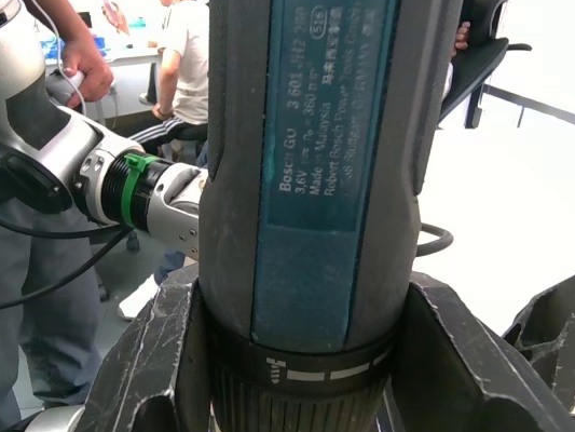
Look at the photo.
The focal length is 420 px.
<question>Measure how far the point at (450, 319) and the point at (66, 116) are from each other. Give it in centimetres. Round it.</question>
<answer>Approximately 31cm.</answer>
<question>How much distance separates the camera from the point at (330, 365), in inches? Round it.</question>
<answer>3in, roughly.</answer>
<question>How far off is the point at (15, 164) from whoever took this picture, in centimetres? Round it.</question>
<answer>Its depth is about 27cm.</answer>
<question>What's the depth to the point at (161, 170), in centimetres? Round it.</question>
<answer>About 28cm.</answer>
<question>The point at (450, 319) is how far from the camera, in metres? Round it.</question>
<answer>Depth: 0.07m.</answer>
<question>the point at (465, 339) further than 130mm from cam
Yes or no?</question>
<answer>no</answer>
